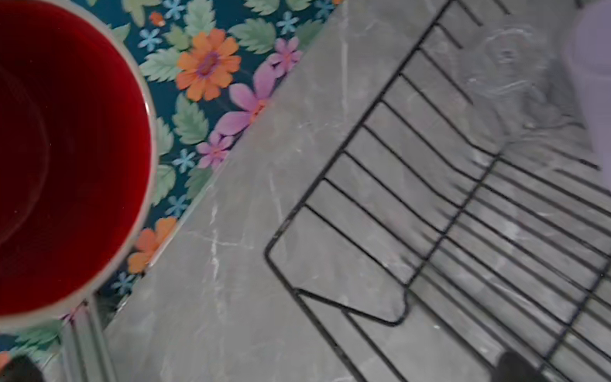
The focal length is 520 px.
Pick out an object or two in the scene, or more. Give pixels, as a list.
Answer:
- faint clear glass (509, 71)

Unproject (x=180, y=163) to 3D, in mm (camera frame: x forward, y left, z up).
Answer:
(781, 188, 42)

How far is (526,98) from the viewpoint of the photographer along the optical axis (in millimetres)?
368

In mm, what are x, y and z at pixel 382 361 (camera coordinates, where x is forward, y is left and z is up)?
(474, -61, -125)

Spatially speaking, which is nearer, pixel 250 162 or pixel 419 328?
pixel 419 328

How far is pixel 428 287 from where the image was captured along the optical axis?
0.472 metres

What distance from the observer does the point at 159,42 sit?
0.683m

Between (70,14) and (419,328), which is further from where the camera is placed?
(419,328)

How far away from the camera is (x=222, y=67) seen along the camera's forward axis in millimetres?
751

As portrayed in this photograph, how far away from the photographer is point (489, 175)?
0.478 meters

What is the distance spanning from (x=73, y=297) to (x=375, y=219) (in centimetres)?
41.3

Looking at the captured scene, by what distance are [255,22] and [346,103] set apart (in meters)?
0.217

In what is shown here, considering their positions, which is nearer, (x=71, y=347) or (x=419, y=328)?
(x=419, y=328)

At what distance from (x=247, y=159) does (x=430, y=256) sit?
1.016 feet

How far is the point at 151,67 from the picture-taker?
694 mm

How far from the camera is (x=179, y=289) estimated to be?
66.7cm

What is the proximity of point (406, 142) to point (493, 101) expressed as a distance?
17.1 cm

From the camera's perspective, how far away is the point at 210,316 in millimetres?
614
